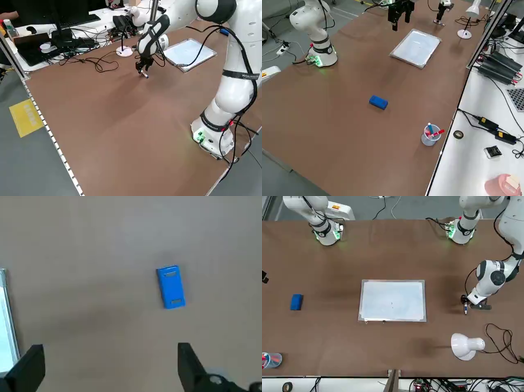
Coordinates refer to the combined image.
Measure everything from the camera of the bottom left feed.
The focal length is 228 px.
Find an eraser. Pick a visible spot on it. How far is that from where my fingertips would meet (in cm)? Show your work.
Where the fingertips would meet: pixel (113, 344), depth ≈ 15.6 cm
Eraser: pixel (171, 287), depth ≈ 58.8 cm
Ahead = object depth − fingertip depth = 58.8 − 15.6 = 43.2 cm
Right of the fingertips ≈ 12.7 cm
Down from the fingertips ≈ 0.3 cm
Distance = √(ahead² + right² + down²) = √(43.2² + 12.7² + 0.3²) = 45.0 cm
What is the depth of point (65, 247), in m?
0.610
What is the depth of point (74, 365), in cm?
63.0
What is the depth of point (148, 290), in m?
0.618
